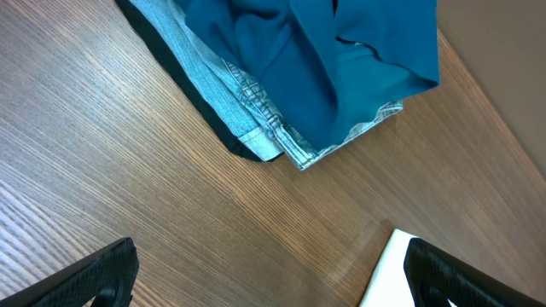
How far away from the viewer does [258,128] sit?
0.865ft

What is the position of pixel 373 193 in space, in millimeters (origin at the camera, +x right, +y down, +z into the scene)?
(132, 51, 365)

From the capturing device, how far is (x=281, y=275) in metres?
0.323

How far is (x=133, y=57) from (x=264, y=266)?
10.34 inches

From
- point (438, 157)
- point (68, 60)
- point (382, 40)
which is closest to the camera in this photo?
point (382, 40)

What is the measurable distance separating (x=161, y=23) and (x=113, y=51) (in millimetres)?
59

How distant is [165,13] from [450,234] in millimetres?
466

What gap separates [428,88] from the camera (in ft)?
0.909

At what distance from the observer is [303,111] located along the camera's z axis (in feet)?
0.721

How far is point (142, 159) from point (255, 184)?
4.76 inches

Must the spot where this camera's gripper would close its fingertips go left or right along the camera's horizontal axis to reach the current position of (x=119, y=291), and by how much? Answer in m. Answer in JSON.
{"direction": "left", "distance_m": 0.047}

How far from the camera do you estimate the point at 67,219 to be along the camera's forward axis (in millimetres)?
255

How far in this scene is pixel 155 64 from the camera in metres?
0.281

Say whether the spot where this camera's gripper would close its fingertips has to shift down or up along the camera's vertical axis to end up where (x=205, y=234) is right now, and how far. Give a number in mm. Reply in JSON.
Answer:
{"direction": "down", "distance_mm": 52}

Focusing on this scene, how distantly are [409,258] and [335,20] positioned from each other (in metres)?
0.182

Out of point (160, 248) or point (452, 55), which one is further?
point (452, 55)

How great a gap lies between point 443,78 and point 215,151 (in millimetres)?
349

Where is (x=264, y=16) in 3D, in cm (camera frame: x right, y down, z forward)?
(-0.7, -10.2, 20.4)

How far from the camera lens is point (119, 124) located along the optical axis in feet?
0.886

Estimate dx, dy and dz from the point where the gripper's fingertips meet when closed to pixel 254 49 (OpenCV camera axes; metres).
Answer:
(-0.013, -0.113, 0.114)

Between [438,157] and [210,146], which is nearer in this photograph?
[210,146]

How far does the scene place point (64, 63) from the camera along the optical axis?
255 mm

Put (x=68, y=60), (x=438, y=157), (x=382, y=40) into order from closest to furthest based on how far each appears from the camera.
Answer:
(x=382, y=40), (x=68, y=60), (x=438, y=157)

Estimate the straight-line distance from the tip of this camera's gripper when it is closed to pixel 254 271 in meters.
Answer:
0.240

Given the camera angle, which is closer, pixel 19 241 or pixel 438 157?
pixel 19 241

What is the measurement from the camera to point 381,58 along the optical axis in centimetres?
23.6

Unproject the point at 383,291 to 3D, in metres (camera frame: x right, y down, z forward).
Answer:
(0.147, 0.183, 0.367)
